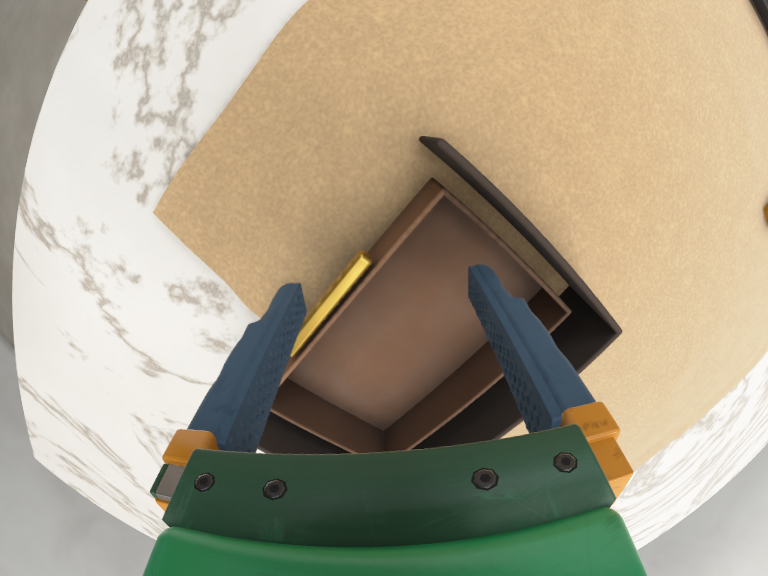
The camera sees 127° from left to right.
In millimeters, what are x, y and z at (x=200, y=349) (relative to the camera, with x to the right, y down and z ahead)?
(-150, 50, 254)

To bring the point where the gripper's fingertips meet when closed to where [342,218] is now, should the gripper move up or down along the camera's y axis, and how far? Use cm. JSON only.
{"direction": "up", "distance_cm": 4.2}

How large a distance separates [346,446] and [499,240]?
0.586 ft

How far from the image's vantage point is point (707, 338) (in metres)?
0.26

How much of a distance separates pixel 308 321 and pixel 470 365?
12.1 cm

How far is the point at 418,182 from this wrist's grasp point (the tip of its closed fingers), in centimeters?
7.0

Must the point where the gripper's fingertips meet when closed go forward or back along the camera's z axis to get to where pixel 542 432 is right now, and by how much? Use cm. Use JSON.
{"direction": "back", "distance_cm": 11.0}

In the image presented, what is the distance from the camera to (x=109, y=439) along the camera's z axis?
0.32 meters

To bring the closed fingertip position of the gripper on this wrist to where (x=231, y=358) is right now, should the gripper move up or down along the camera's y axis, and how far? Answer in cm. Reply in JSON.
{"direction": "down", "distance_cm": 2.4}

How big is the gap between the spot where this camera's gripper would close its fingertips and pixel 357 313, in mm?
64

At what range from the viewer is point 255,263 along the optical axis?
21.8 cm

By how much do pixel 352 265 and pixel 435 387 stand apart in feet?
0.44

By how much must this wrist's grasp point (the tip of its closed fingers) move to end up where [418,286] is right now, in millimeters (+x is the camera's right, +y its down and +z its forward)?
(21, -2, 51)

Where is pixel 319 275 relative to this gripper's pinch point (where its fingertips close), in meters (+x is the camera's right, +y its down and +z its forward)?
(-0.042, -0.009, 0.050)

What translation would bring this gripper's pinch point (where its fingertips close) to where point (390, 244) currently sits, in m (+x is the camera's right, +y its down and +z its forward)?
(0.003, -0.023, 0.006)

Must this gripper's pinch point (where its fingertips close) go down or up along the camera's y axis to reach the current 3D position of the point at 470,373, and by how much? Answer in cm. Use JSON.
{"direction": "down", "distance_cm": 5.9}

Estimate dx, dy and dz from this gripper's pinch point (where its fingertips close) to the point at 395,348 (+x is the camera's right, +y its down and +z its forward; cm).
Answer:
(0.7, 4.2, 7.2)

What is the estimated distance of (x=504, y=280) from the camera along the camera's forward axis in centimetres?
21.8

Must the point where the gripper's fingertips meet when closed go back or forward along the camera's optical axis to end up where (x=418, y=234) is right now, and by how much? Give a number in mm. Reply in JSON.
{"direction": "forward", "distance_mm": 36}

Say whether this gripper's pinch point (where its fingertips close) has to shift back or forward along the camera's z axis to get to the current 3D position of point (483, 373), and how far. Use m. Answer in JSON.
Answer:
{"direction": "forward", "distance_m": 0.053}
